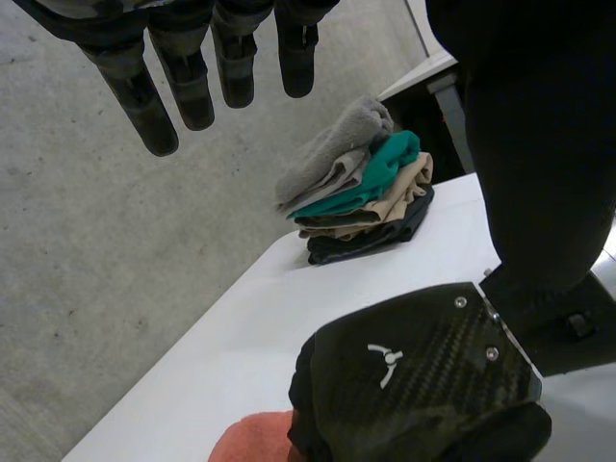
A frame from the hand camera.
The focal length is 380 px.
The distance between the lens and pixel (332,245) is 66.0 cm.
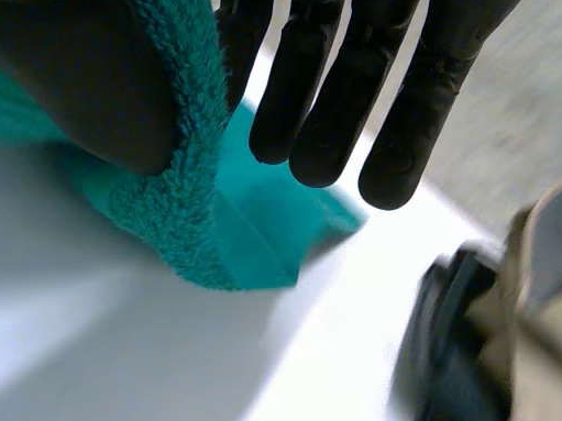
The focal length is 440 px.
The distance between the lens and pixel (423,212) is 52.7 cm.
